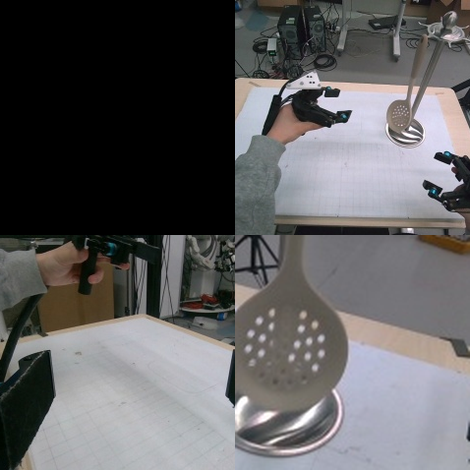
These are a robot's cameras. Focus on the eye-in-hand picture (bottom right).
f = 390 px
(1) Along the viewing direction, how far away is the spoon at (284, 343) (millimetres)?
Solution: about 327 mm
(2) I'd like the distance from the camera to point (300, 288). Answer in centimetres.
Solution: about 31.2 cm
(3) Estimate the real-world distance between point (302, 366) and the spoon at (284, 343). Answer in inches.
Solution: about 1.0 in
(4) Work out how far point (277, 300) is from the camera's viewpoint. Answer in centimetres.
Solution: about 31.4 cm
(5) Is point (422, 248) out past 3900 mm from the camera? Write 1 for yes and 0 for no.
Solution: 0
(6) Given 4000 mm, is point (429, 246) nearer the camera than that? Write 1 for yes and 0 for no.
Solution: 1
